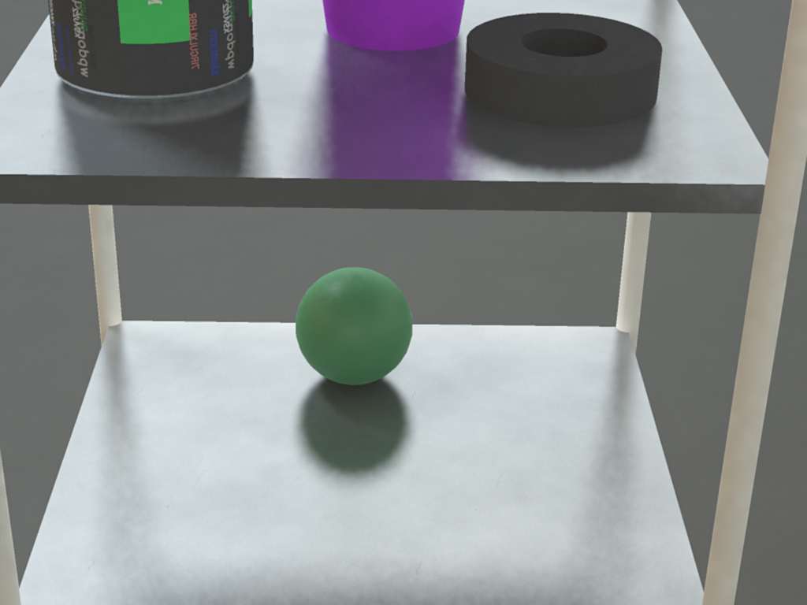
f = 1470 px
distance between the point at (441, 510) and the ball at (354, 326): 4.0 inches.
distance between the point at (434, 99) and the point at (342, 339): 6.9 inches.
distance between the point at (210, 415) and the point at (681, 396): 19.4 inches.
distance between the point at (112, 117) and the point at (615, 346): 13.0 inches.
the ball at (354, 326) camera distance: 26.8 inches.
